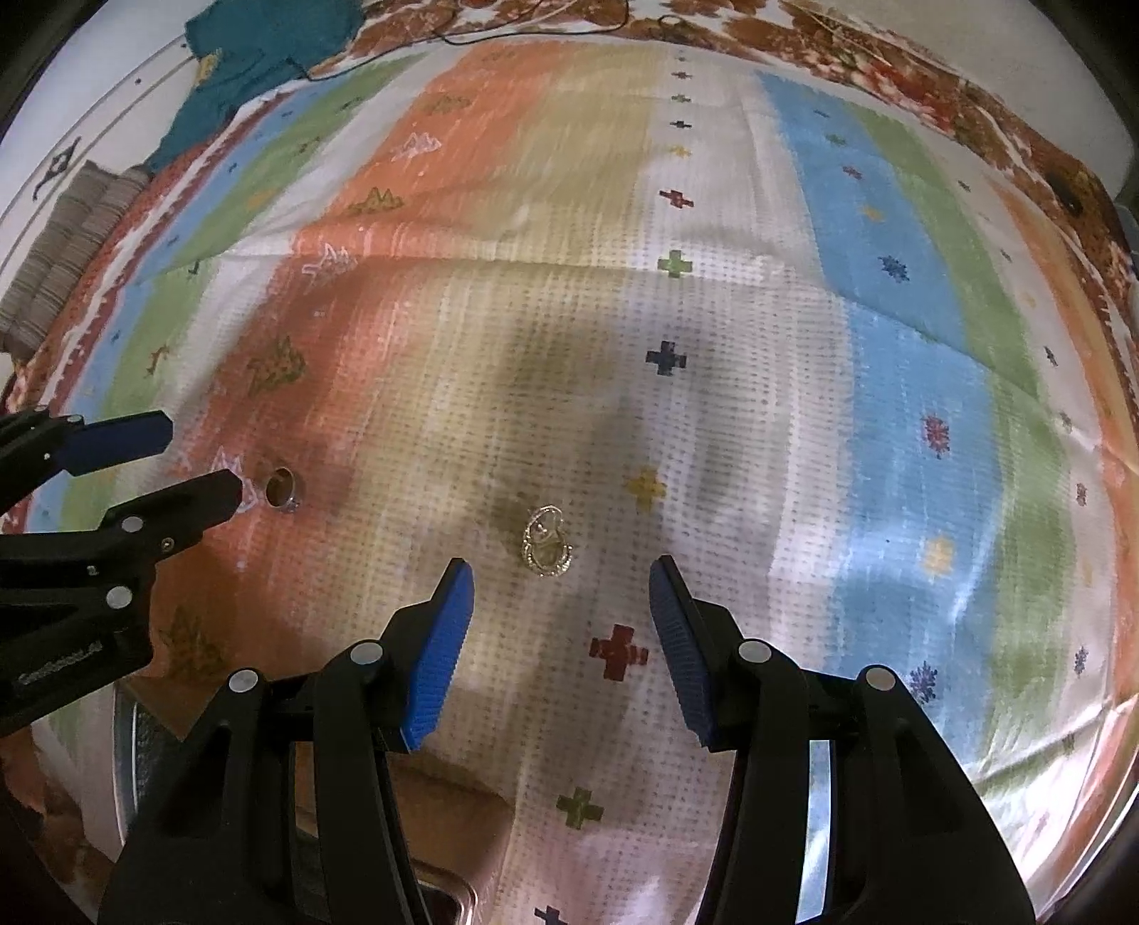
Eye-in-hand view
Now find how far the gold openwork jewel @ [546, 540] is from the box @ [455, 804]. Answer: 107 mm
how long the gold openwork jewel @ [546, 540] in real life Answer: 24 mm
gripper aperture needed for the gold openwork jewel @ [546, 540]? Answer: 17 mm
